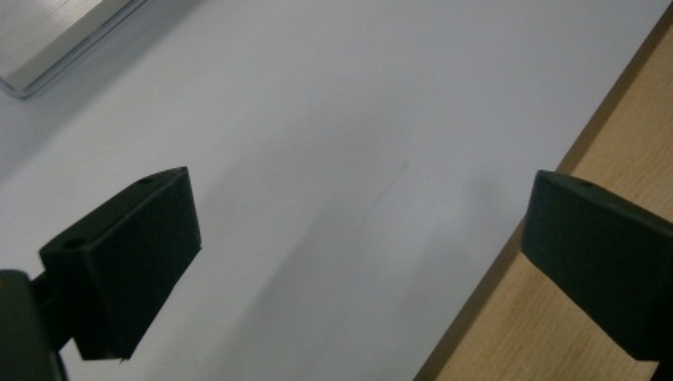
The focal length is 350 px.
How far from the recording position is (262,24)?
18.9 centimetres

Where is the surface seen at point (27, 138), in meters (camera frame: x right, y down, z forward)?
(-0.168, -0.028, 0.186)

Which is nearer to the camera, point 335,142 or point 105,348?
point 105,348

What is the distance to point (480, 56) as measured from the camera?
152 millimetres

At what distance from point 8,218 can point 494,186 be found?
0.720ft

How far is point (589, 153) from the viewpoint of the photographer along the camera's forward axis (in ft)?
0.443

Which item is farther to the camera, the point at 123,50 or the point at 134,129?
the point at 123,50

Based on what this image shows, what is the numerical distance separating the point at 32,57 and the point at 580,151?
0.277 meters

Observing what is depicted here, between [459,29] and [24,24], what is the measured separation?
0.826ft

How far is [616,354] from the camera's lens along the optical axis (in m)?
0.106

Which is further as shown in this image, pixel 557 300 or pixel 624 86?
pixel 624 86

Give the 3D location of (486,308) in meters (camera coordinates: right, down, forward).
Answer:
(0.051, 0.040, 0.116)

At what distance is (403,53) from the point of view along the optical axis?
16.1 cm

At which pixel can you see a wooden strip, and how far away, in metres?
[619,143], 0.135 metres

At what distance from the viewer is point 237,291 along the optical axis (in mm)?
127

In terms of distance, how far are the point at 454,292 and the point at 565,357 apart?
0.128 ft

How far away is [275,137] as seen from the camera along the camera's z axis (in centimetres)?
15.4

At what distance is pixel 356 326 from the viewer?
114mm
